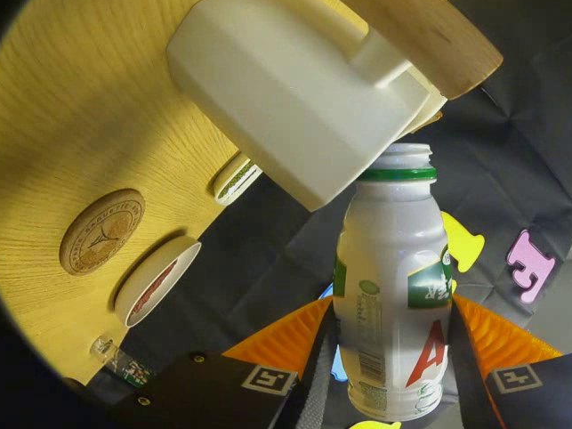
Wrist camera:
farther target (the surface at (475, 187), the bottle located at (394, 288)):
The surface at (475, 187).
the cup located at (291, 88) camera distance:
4 in.
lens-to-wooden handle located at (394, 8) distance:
2 in.
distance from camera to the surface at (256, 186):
32 in.
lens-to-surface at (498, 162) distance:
40 in.
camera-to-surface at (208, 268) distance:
31 in.
